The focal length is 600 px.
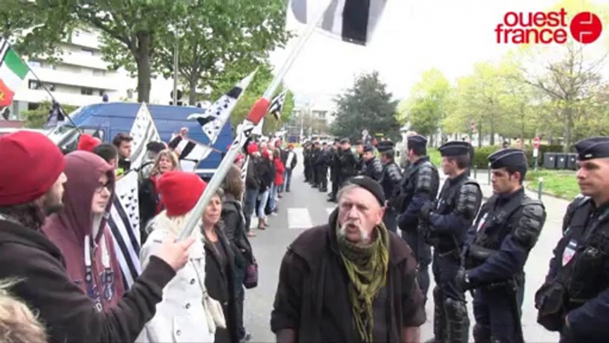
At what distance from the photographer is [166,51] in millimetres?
25891

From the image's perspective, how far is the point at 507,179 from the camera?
178 inches

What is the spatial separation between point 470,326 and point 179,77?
26381mm

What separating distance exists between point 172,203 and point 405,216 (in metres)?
3.81

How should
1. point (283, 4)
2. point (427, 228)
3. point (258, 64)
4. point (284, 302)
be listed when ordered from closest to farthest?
point (284, 302) → point (427, 228) → point (283, 4) → point (258, 64)

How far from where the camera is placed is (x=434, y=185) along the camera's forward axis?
673 centimetres

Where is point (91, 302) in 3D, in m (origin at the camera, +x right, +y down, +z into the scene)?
(-0.73, 0.45, 2.05)

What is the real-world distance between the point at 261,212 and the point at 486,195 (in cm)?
1000

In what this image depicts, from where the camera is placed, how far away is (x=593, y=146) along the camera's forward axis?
3.63 meters

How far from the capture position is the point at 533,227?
4.20 m

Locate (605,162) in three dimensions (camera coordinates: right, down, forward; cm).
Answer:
(179, -6, 356)

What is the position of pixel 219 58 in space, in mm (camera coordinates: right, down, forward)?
(-3612, -4822, 25484)

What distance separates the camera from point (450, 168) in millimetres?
5691

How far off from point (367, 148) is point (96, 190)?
10.2 metres

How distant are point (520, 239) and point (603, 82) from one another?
36.7 metres

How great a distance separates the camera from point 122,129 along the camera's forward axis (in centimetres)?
1462

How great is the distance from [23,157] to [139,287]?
0.63 m

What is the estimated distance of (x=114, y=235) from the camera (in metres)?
3.25

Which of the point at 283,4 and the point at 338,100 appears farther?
the point at 338,100

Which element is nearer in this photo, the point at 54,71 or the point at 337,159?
the point at 337,159

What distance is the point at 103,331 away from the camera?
2051mm

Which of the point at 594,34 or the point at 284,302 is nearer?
the point at 284,302

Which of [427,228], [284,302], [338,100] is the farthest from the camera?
[338,100]
